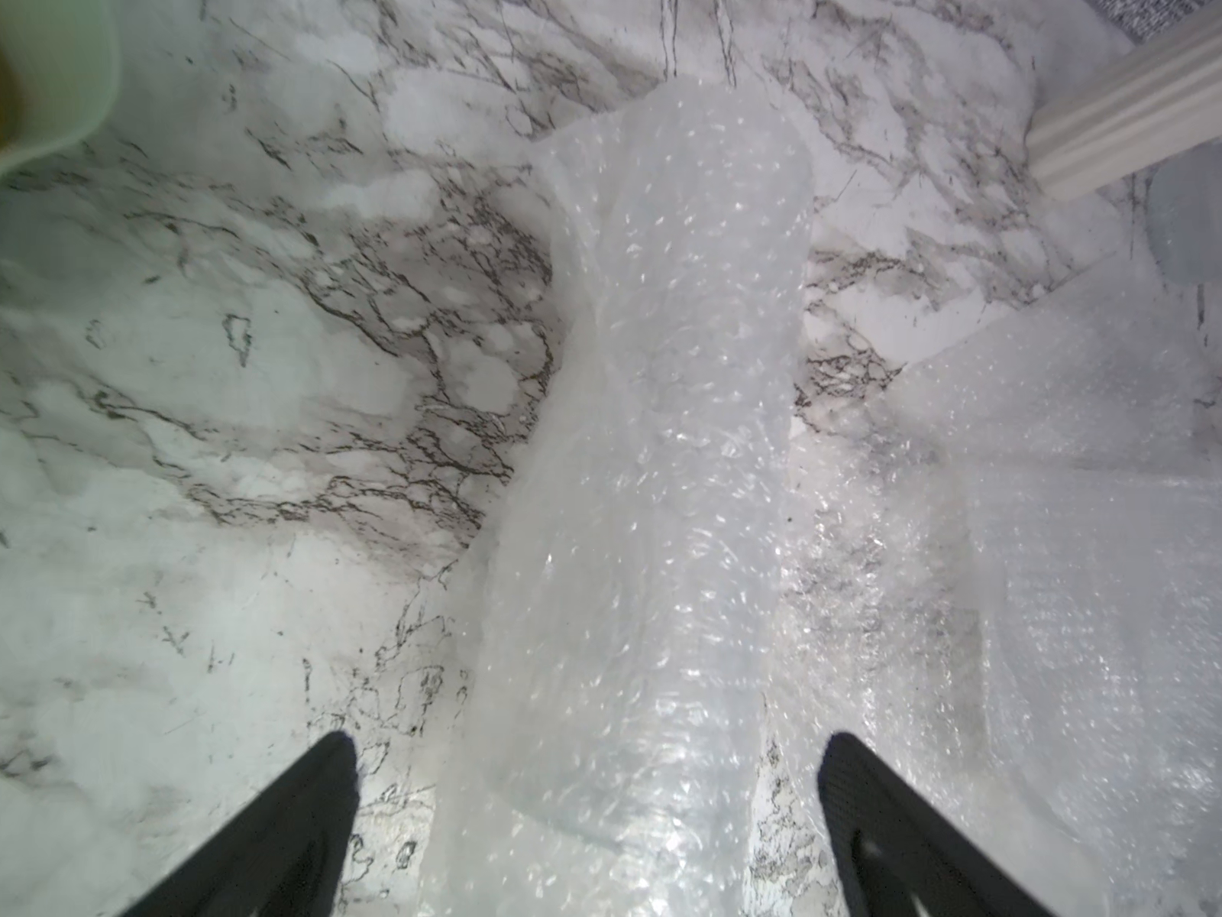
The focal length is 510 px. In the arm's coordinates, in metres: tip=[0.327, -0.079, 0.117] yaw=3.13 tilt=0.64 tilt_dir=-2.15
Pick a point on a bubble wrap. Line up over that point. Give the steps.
Bubble wrap: at (596, 788)
Going straight down, the gripper lands at: (477, 625)
Offset right in the image: about 0.015 m
Offset up in the image: about -0.021 m
Image right, in the arm's axes = (cos(yaw), sin(yaw)) = (cos(3.13), sin(3.13)) = (-1.000, 0.012)
Image up, in the arm's axes = (-sin(yaw), cos(yaw)) = (-0.012, -1.000)
Move = offset right * image right + offset up * image up = 0.015 * (-1.000, 0.012) + (-0.021) * (-0.012, -1.000) = (-0.015, 0.021) m
New position = tip + move = (0.327, -0.079) + (-0.015, 0.021) = (0.312, -0.058) m
Distance to move = sqrt((-0.015)^2 + 0.021^2) = 0.026 m
Lined up to begin with (within 0.02 m)? 0.026 >= 0.02, so no
